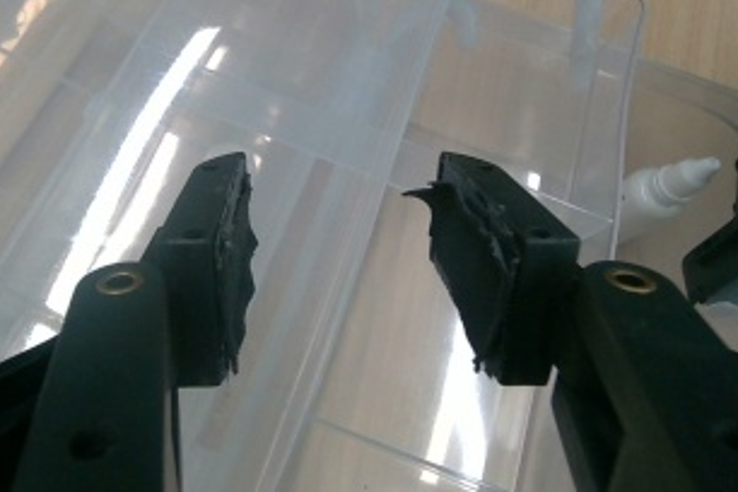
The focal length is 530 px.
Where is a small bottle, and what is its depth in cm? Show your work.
Location: (659, 189)
Endpoints: (652, 166), (677, 216)
Size in pixels = √((677 − 652)² + (216 − 166)²) = 56 px
True size ≈ 2.8 cm
Distance = focal length × true size ÷ size in pixels = 530 × 2.8 ÷ 56 = 26.5 cm
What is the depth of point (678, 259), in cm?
31.8
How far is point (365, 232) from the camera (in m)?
0.307
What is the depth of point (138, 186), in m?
0.305
